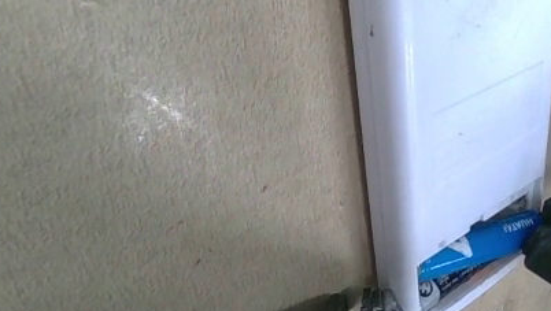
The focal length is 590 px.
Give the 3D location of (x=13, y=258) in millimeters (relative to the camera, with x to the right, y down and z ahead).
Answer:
(-41, 17, 103)

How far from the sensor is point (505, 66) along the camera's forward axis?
12.6 centimetres

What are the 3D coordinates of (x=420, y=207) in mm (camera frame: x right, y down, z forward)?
(32, 12, 128)

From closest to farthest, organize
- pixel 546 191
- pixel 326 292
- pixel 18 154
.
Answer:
pixel 18 154
pixel 326 292
pixel 546 191

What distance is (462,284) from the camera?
155 millimetres

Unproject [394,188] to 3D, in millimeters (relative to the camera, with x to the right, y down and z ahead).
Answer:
(26, 7, 126)

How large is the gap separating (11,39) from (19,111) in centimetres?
1.1

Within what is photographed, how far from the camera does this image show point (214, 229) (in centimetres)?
12.1

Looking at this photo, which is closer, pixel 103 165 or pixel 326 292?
pixel 103 165

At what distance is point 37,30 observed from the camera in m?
0.095

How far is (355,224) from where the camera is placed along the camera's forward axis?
14.2 cm

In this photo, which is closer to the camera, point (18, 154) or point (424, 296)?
point (18, 154)

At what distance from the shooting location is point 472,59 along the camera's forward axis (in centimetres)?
12.0

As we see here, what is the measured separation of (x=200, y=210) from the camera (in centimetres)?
11.8

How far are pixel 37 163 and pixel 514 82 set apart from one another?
0.321 feet

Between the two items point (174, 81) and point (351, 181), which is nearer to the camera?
point (174, 81)

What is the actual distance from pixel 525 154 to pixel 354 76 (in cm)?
5.2

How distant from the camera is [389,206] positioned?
0.426ft

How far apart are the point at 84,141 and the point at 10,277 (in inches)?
0.98

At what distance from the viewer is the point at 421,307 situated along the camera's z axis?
5.81 inches

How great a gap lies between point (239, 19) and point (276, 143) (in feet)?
0.084

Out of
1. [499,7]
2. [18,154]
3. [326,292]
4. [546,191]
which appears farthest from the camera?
[546,191]

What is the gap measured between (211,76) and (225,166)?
1.8 cm
